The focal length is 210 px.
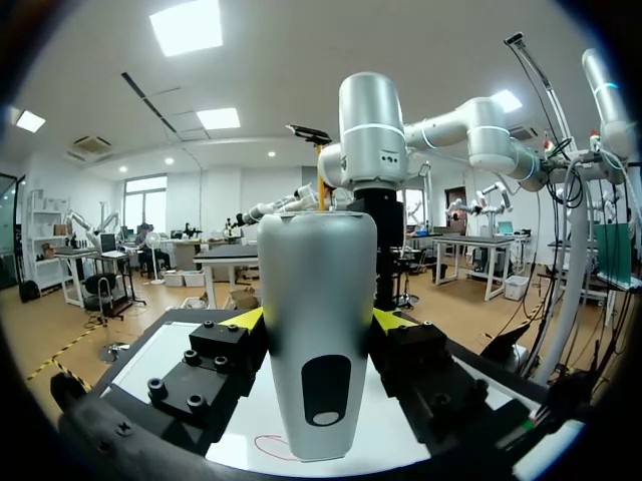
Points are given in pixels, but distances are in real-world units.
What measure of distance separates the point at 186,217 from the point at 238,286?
2874 mm

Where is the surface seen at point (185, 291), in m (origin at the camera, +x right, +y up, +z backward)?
(-2.184, -0.921, -2.834)

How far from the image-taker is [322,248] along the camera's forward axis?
0.256 ft

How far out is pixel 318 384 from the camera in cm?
7.7

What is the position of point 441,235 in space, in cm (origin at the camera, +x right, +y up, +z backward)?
(228.6, -3.5, -354.0)

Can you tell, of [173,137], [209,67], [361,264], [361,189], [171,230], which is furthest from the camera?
[171,230]

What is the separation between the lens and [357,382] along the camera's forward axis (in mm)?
88

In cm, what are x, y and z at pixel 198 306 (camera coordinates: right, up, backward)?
(-120.4, -71.0, -175.4)

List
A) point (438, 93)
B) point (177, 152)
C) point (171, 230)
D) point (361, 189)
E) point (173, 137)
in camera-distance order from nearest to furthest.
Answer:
point (361, 189), point (438, 93), point (173, 137), point (177, 152), point (171, 230)

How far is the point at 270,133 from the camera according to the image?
339.9 centimetres

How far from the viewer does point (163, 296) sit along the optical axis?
2482 mm

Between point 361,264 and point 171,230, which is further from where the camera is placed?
point 171,230

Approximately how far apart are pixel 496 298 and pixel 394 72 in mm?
3035

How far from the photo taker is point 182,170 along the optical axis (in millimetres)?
4421

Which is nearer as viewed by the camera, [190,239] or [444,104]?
[444,104]

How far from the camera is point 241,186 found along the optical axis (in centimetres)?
486.5

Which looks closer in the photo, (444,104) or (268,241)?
(268,241)

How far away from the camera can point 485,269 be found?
277.0cm

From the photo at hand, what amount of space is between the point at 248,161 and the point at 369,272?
506.9 cm

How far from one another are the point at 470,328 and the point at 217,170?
5654 millimetres

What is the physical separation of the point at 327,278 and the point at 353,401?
7.7 cm

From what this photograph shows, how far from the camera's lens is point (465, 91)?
1.740 m

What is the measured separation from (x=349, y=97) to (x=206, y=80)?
2404 millimetres
